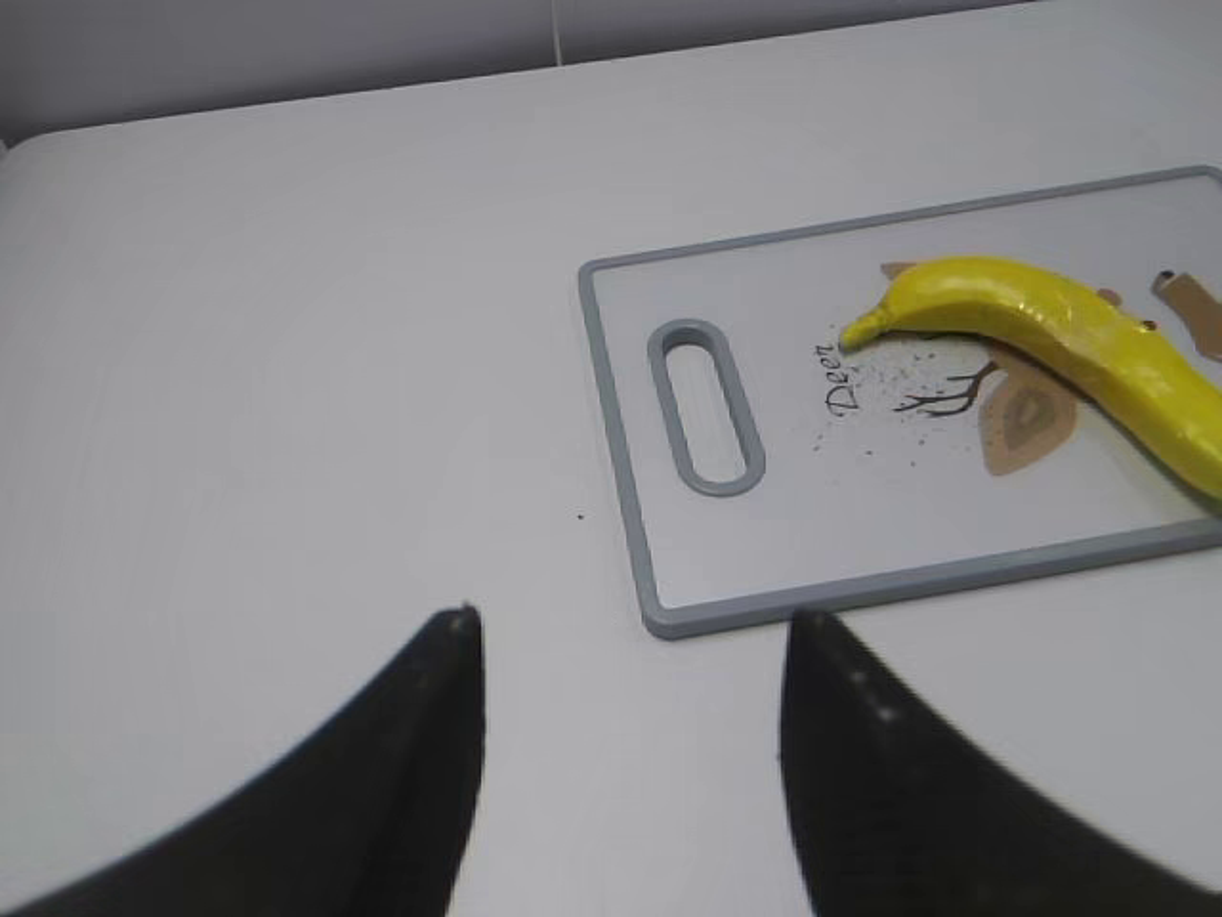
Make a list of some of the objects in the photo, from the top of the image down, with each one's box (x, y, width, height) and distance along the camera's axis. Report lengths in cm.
white cutting board: [580, 168, 642, 470], 40.3 cm
yellow banana: [840, 256, 382, 243], 40.6 cm

